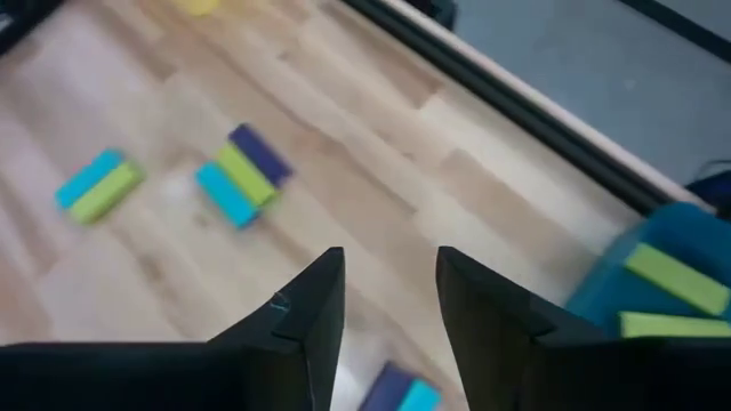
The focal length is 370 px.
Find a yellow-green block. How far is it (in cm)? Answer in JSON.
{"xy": [107, 193], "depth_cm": 37.8}
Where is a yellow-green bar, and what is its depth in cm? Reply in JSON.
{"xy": [693, 287], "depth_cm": 28.8}
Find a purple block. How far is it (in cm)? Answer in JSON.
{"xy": [244, 137], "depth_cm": 37.5}
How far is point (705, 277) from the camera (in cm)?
29.0
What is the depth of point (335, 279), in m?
0.08
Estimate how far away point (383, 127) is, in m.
0.37
